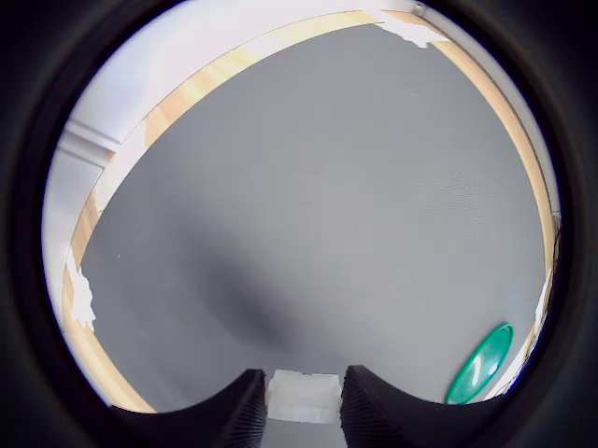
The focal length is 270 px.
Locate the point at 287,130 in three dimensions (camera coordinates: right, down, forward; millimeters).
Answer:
(-7, -49, 119)

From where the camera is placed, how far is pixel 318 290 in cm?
11.8

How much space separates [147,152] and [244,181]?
0.224 feet

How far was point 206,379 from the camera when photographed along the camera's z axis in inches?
4.54

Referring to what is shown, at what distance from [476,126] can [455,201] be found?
0.071m

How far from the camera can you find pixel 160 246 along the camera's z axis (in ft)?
0.386

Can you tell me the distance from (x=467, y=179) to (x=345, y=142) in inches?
3.07

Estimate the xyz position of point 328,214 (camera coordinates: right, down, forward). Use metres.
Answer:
(0.012, -0.008, 0.119)

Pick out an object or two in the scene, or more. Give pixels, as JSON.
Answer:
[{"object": "white terminal", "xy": [304, 395]}]

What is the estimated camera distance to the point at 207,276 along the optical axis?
11.8 centimetres

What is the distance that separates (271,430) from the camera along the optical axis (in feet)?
0.373

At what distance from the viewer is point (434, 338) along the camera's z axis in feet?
0.385

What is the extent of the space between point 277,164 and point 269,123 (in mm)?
23

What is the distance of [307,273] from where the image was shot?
0.387 feet

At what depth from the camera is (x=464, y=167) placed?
0.120 m
